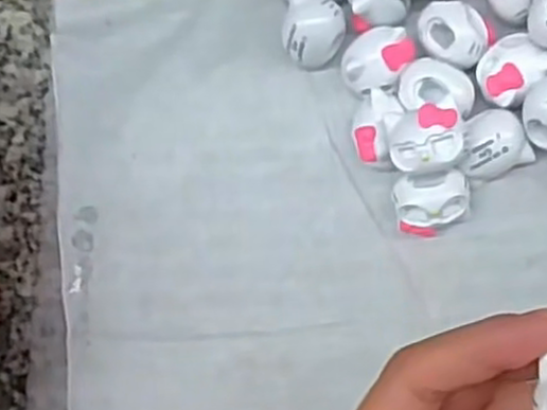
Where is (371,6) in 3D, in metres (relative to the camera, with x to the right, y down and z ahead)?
(0.034, -0.066, 0.267)

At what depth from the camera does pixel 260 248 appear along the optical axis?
0.914 ft

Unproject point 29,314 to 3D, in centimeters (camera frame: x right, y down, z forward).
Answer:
(-8.7, 4.1, 29.7)

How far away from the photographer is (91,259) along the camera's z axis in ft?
0.957

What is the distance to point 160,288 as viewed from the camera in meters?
0.285

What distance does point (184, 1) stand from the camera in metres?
0.305

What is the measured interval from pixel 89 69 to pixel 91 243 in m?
0.063

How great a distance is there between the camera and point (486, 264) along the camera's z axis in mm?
257

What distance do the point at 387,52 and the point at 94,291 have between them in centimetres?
13.3

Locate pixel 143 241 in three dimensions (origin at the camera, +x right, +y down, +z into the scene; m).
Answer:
(-0.045, 0.014, 0.290)

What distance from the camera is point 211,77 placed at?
0.296 metres

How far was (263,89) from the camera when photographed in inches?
11.44

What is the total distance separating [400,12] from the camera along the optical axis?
0.271m

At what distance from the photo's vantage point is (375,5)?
0.266 metres
